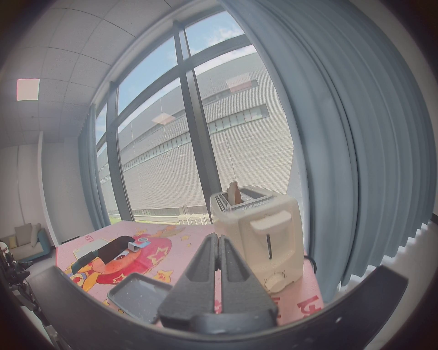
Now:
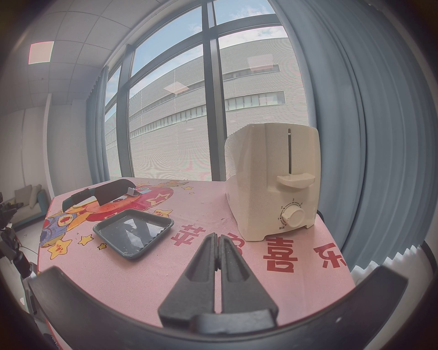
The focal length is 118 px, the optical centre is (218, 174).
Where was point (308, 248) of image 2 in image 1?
[292, 304]
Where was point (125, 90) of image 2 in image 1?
[113, 127]
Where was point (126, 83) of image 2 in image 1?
[114, 122]
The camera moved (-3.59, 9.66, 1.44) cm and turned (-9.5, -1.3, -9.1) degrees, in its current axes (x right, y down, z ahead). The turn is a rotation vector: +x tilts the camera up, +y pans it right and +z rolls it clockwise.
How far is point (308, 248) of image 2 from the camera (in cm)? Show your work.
In image 1: (292, 304)
Lens distortion: too large to triangulate
Depth ≈ 11.9 cm
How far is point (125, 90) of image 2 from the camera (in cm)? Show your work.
In image 1: (113, 127)
Lens distortion: too large to triangulate
Depth ≈ 121.3 cm
